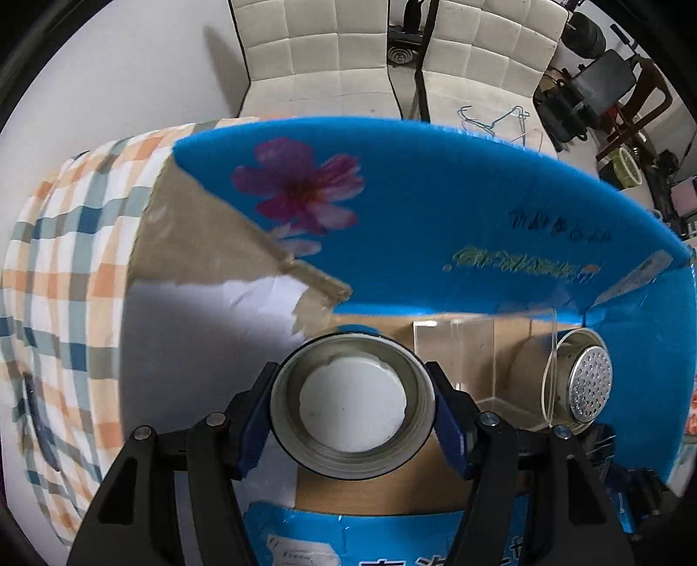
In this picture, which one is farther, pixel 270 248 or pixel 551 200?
pixel 270 248

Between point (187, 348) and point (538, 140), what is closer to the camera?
point (187, 348)

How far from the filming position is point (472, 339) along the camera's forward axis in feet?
0.516

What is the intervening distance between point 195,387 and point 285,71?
792mm

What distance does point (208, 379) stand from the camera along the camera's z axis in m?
0.097

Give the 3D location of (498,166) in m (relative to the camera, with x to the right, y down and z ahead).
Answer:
(0.047, -0.040, 0.067)

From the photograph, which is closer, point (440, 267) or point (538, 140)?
point (440, 267)

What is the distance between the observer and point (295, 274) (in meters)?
0.129

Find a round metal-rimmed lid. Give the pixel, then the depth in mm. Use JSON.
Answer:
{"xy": [353, 413], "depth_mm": 88}

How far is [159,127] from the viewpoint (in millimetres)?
426

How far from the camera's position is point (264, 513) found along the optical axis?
0.404 feet

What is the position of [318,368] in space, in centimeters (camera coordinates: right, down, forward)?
(-1.1, 2.6, 9.0)

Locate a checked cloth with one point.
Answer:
[66,269]

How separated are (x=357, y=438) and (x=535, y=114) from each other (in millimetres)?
923

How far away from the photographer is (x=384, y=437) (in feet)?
0.285

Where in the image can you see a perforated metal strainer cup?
(578, 382)

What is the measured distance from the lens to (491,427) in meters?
0.066

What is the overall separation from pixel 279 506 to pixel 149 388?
130 mm

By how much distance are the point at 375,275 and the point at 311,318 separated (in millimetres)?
43

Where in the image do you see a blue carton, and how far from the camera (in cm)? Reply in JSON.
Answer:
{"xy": [436, 195], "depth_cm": 8.2}

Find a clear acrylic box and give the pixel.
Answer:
(479,362)

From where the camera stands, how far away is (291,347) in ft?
0.457
